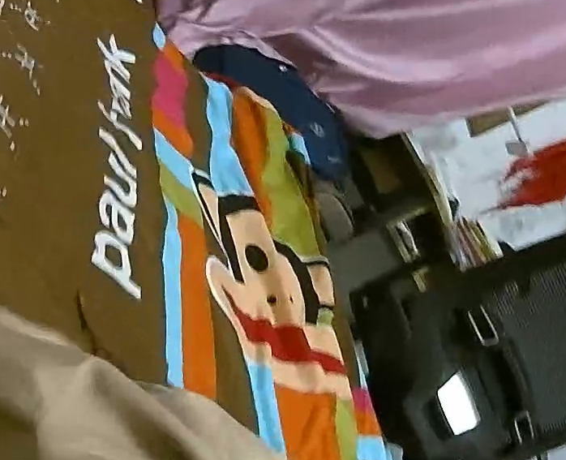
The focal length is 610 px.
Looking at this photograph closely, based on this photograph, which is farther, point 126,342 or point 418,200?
point 418,200

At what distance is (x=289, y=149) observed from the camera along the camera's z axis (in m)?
1.144

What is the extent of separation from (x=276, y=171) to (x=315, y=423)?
1.631 feet

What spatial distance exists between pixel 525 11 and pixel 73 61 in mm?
1243

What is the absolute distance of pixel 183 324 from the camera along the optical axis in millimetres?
556

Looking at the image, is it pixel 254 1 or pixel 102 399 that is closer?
pixel 102 399

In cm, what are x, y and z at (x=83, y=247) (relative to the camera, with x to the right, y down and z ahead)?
(-15.4, 1.0, 45.1)

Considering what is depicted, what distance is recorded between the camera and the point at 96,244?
473mm

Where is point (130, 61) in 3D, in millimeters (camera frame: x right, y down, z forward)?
(-195, -227, 759)

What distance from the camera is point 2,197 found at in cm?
37.7

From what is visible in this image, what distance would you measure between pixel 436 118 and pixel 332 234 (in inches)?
18.74

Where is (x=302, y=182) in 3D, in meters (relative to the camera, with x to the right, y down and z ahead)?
(0.035, -0.088, 1.109)

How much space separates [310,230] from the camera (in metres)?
1.031

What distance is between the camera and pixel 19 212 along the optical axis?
38.8 cm

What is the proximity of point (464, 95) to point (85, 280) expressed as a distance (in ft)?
4.603

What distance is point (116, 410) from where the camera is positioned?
11.0 centimetres

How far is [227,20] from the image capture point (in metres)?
1.235

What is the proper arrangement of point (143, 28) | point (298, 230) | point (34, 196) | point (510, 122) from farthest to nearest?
point (510, 122), point (298, 230), point (143, 28), point (34, 196)

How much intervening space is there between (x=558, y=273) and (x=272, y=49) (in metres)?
0.806

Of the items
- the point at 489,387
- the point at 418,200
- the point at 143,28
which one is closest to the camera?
the point at 143,28

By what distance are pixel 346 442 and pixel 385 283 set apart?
681 millimetres

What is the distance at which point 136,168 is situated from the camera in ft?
2.051

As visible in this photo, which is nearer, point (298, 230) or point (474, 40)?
point (298, 230)
